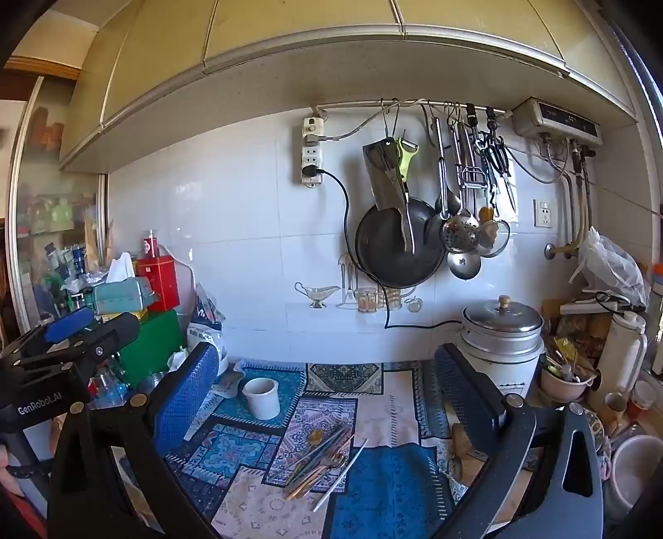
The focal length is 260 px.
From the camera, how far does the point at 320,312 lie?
76.5 cm

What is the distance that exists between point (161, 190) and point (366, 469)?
3.544ft

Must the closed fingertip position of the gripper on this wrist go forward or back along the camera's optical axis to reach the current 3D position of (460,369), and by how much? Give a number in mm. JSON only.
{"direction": "back", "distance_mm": 42}

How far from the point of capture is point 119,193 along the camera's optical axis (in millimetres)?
827

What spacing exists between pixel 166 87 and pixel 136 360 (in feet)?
2.47

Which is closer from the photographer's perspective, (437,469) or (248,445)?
(437,469)

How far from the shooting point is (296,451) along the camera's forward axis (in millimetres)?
492

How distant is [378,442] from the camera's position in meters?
0.50

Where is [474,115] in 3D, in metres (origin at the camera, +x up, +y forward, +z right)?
(0.425, 0.499, 0.402)

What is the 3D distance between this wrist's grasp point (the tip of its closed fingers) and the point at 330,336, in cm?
66.5

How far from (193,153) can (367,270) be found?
0.70 meters

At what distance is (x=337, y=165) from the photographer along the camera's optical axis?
670mm

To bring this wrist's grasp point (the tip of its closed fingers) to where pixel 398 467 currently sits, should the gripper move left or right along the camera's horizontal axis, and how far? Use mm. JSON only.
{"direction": "right", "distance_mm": 159}

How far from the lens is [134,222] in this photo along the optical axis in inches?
32.76

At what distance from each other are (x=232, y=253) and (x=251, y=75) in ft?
1.75

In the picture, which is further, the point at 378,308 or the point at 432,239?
the point at 378,308

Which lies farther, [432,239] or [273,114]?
[273,114]

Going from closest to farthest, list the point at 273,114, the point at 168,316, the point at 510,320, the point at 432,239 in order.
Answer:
1. the point at 510,320
2. the point at 432,239
3. the point at 273,114
4. the point at 168,316

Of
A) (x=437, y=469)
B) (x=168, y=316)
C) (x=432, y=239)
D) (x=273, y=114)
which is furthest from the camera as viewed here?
(x=168, y=316)

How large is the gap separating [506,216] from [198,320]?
3.144 ft

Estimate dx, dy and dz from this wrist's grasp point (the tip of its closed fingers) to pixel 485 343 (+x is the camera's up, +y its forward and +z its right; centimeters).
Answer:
(-12.3, 35.7, 36.9)

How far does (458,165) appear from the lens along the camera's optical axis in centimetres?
52.7

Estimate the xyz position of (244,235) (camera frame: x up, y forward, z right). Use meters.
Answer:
(0.119, 0.760, -0.248)

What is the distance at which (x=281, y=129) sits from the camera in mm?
675

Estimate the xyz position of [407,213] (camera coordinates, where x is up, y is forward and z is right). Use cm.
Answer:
(14.2, 56.6, 19.4)

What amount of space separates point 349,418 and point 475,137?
0.82m

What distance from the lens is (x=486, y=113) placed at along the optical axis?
0.50m
